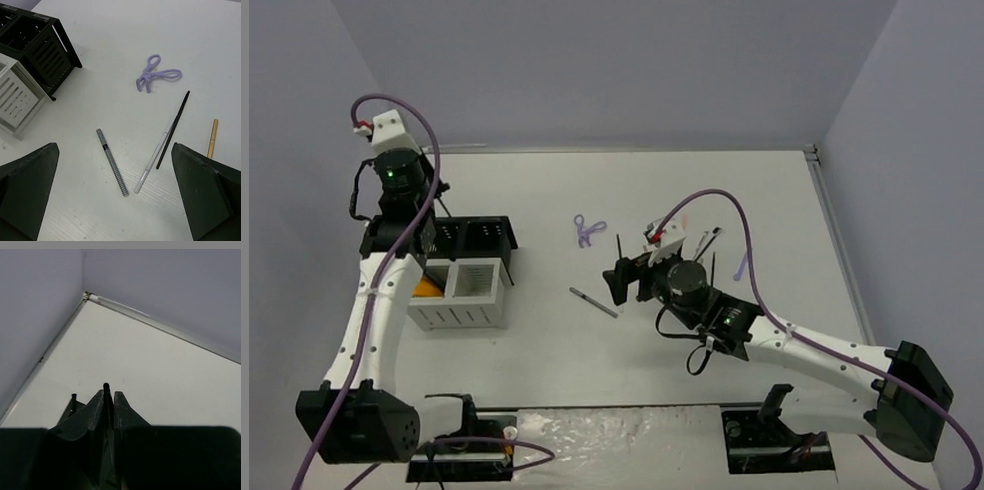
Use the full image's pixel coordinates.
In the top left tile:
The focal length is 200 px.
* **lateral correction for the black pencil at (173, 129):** Right by 103 millimetres.
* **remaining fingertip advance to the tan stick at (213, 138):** 107 millimetres.
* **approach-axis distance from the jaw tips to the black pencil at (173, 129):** 132 millimetres.
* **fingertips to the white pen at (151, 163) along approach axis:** 77 millimetres.
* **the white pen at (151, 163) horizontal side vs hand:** Right.
